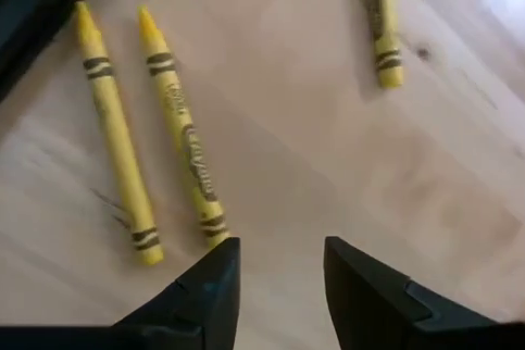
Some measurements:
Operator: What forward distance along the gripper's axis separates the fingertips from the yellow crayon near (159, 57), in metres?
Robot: 0.037 metres
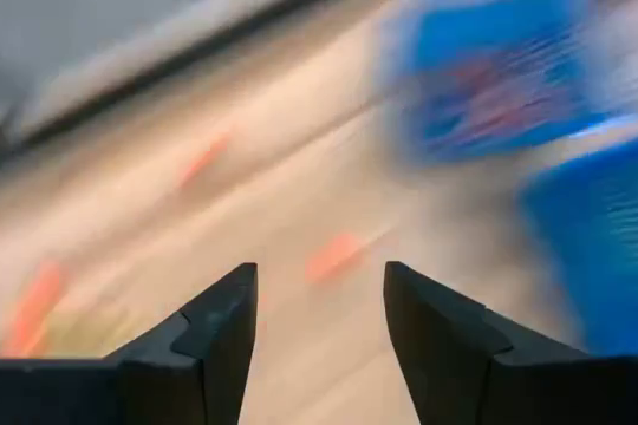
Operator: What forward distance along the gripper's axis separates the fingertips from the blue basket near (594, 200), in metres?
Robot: 0.186 metres
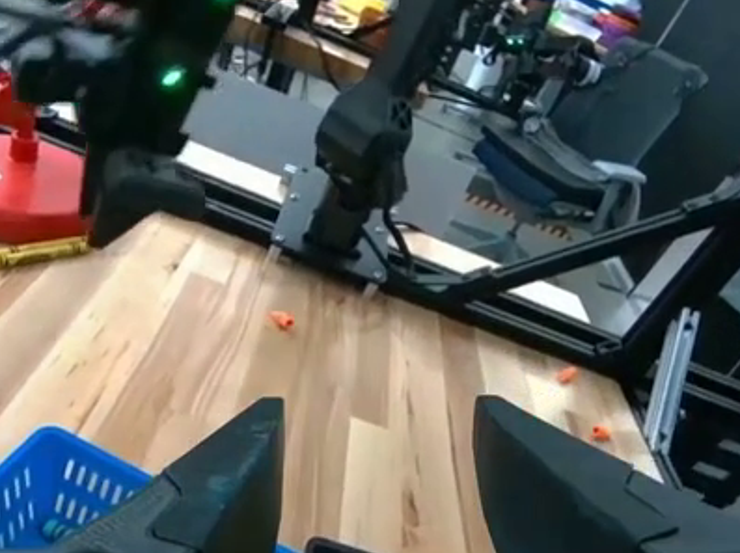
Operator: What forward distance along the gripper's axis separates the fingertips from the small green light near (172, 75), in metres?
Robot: 0.298 metres
